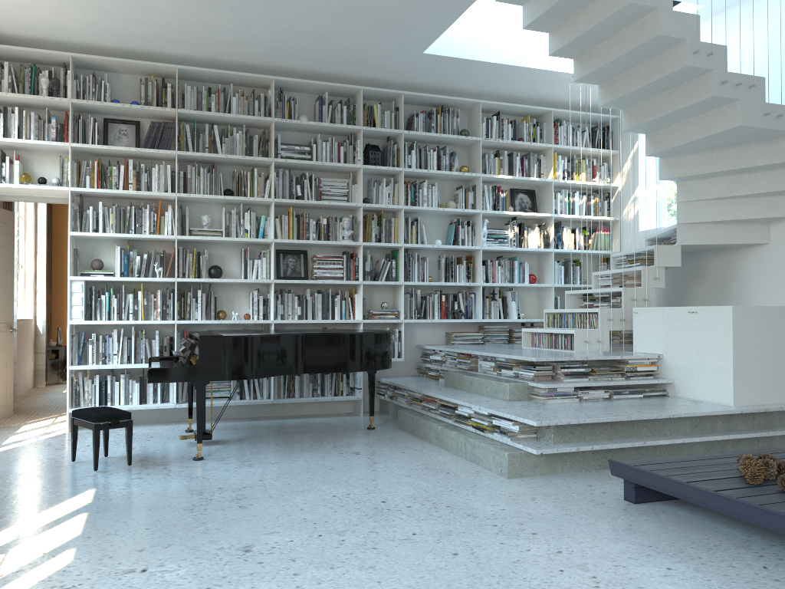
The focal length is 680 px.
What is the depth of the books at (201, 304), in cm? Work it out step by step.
Opposite edges: (200, 284), (201, 319)
Actual size: about 31.9 cm
Size in the image = sqrt((201 - 200)^2 + (319 - 284)^2) = 35 px
Depth = focal length * actual size / size in the image = 680 * 31.9 / 35 = 619.8 cm
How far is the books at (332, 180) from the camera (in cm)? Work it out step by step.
Opposite edges: (320, 180), (349, 181)
Actual size: about 27.8 cm
Size in the image = sqrt((349 - 320)^2 + (181 - 180)^2) = 29 px
Depth = focal length * actual size / size in the image = 680 * 27.8 / 29 = 651.9 cm
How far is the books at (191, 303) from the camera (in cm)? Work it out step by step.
Opposite edges: (191, 286), (191, 320)
Actual size: about 31.0 cm
Size in the image = 320 - 286 = 34 px
Depth = focal length * actual size / size in the image = 680 * 31.0 / 34 = 620.0 cm
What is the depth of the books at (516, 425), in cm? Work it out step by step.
Opposite edges: (492, 420), (535, 431)
Actual size: about 27.8 cm
Size in the image = sqrt((535 - 492)^2 + (431 - 420)^2) = 44 px
Depth = focal length * actual size / size in the image = 680 * 27.8 / 44 = 429.6 cm
